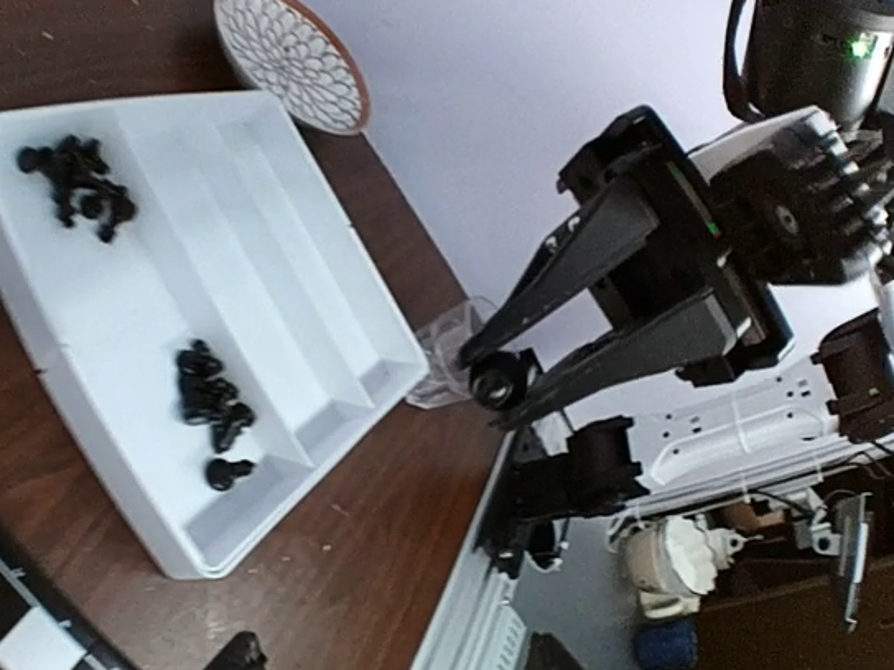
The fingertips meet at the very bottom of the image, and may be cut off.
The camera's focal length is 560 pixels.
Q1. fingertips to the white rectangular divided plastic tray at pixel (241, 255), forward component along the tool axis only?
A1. approx. 0.321 m

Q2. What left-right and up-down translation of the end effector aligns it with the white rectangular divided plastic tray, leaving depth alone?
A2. left 0.112 m, then up 0.007 m

